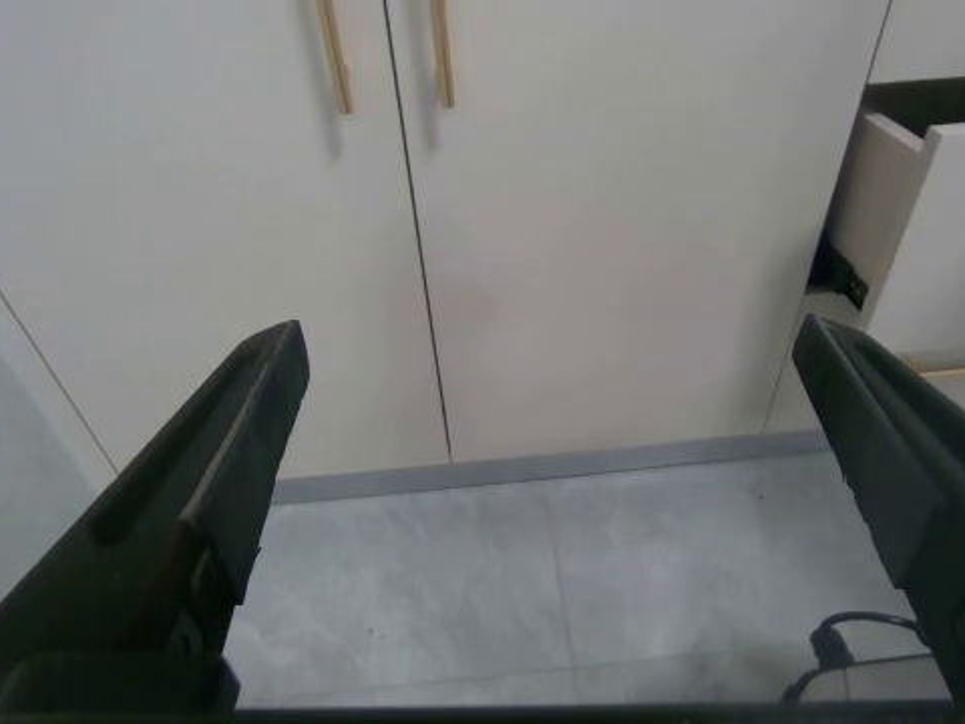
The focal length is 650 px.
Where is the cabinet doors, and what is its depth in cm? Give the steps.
Position in the image: (630, 202)
Endpoints: (425, 230), (819, 230)
Size in pixels = 819 - 425 = 394 px
Physical size ≈ 41.0 cm
Distance from the camera = focal length × physical size / size in pixels = 650 × 41.0 / 394 = 67.6 cm
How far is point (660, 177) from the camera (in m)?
0.62
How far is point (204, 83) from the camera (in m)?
0.52
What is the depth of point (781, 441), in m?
0.97
